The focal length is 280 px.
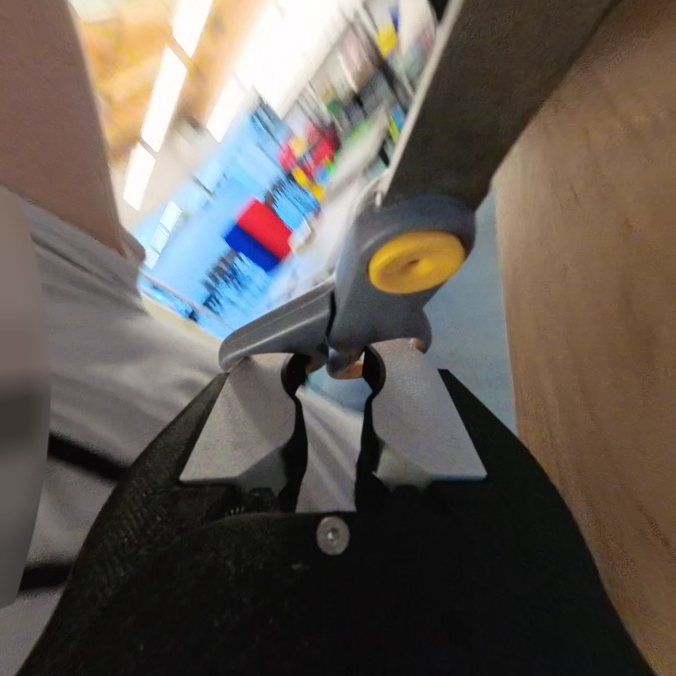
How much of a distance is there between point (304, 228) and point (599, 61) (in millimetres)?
2587

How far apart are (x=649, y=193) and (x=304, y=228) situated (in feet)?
8.77

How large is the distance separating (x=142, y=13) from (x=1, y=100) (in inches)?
212.53

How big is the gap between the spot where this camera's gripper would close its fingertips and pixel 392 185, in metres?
0.10

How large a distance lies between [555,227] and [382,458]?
0.20 meters

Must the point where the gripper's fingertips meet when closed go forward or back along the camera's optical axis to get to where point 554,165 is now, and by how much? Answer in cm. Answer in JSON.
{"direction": "forward", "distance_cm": 6.1}

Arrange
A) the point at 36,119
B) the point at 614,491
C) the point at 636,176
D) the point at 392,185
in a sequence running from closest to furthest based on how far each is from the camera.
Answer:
the point at 392,185
the point at 614,491
the point at 636,176
the point at 36,119

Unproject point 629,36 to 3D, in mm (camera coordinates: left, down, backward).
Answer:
(-241, -249, -234)

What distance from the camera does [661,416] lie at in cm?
10.4

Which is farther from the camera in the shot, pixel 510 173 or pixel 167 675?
pixel 510 173

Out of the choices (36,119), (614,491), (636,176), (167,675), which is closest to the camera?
(167,675)

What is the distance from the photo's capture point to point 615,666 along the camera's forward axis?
40 millimetres

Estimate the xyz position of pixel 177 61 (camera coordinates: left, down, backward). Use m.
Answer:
(1.746, -3.006, -3.087)

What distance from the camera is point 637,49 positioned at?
21.9cm

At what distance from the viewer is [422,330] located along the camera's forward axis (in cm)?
10.4

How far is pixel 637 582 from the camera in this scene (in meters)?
0.09

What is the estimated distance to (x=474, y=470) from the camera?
0.07 metres

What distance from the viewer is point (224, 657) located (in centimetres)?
3.8

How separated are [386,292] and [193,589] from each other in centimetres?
7.2

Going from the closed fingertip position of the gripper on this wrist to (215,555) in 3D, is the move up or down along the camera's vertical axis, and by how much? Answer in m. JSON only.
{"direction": "down", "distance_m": 0.050}

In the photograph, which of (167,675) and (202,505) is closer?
(167,675)

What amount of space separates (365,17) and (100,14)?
3729 mm

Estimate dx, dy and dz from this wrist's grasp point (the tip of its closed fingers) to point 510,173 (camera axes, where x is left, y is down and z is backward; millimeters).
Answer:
(-152, -130, -93)

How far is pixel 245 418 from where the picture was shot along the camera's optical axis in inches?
3.05

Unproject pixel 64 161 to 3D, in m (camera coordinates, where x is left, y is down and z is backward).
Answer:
(0.191, -0.124, -0.198)

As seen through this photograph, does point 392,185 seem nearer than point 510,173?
Yes

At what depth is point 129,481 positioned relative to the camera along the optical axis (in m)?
0.06
